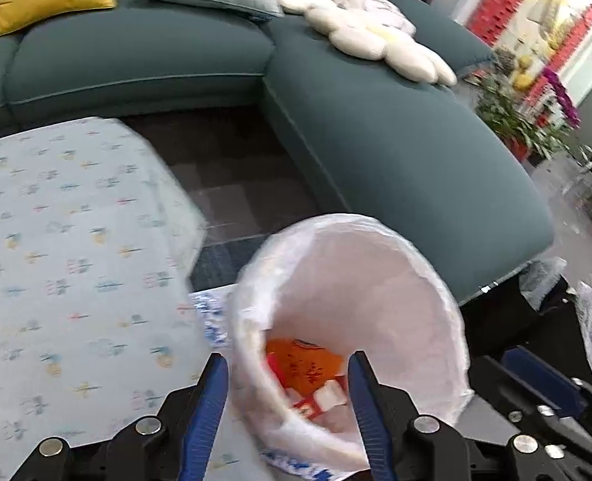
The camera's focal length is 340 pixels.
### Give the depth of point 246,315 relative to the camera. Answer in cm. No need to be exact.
27 cm

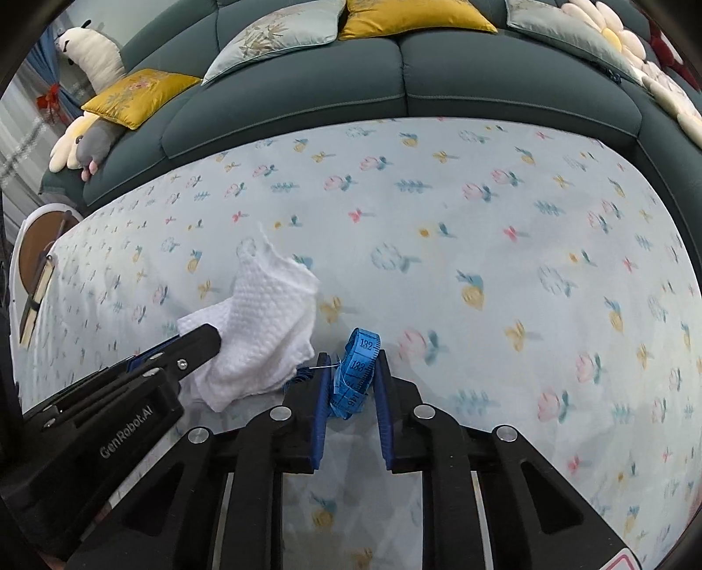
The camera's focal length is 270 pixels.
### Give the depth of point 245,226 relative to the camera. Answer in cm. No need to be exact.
19 cm

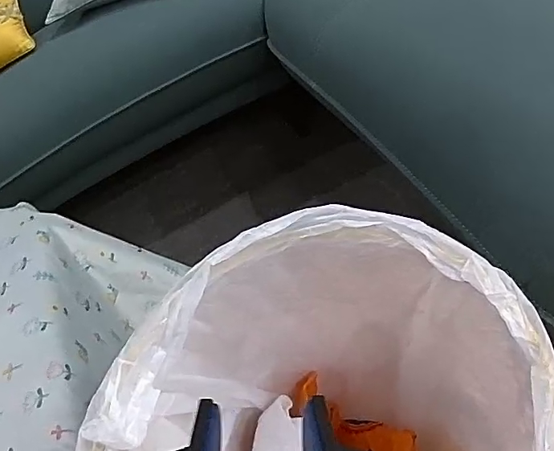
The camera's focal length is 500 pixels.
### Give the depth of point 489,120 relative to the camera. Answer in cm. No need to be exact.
46 cm

